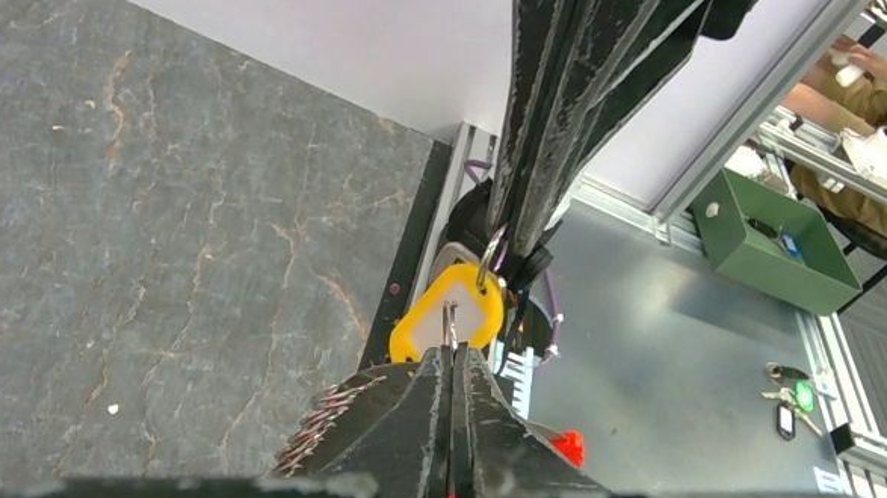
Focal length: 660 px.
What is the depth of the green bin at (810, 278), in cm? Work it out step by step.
Real size ≈ 23.7 cm
Edges: (692, 207), (855, 279)
Size in the image = √((855 - 692)² + (279 - 207)²) = 178 px
Distance = focal length × real size / size in the image = 660 × 23.7 / 178 = 87.9 cm
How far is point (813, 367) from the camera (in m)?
0.820
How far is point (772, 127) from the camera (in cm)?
125.2
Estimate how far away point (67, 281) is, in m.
0.489
